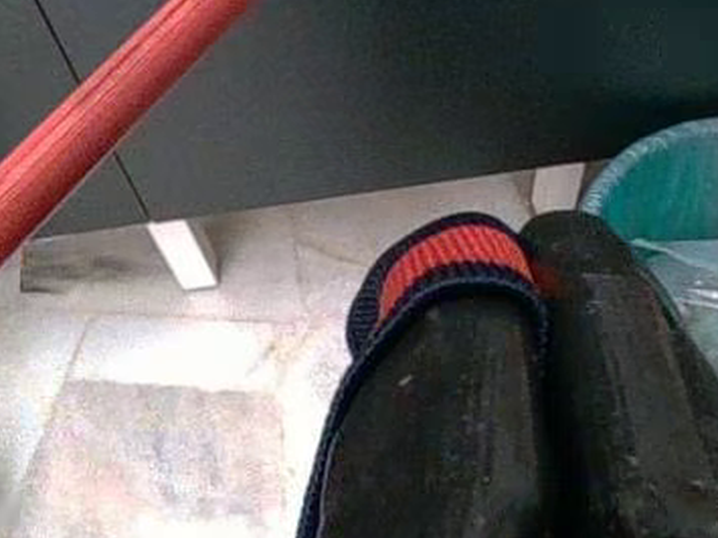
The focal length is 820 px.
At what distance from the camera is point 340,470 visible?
0.208 feet

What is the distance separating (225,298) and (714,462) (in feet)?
2.71

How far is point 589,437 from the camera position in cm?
6.0

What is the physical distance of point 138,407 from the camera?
2.665 ft

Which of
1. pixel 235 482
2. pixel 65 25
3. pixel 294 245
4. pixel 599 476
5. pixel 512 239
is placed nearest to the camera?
pixel 599 476

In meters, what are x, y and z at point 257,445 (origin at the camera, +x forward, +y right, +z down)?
(0.779, -0.095, 0.168)

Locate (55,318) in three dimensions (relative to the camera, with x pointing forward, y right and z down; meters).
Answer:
(0.875, -0.316, 0.052)

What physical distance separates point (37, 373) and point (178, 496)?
0.679ft

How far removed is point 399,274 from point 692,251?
59.9 cm

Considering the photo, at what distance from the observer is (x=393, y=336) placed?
69mm

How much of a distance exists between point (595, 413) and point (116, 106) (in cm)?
6.9

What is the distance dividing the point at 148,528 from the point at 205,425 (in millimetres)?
106

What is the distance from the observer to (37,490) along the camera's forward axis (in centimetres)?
77.8

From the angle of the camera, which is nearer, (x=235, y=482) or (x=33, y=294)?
(x=235, y=482)

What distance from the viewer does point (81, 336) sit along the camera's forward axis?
2.826ft

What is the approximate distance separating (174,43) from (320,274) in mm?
766

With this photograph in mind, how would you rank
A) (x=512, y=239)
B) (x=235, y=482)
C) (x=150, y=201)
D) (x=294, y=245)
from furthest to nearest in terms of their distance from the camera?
(x=294, y=245)
(x=235, y=482)
(x=150, y=201)
(x=512, y=239)

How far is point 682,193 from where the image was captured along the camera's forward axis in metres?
0.62

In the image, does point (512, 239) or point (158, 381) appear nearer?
point (512, 239)

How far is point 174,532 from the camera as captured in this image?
29.26 inches

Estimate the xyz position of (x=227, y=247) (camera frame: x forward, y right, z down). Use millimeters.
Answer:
(900, -141, -23)

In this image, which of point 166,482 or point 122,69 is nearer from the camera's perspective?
point 122,69

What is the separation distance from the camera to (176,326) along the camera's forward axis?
0.85 meters
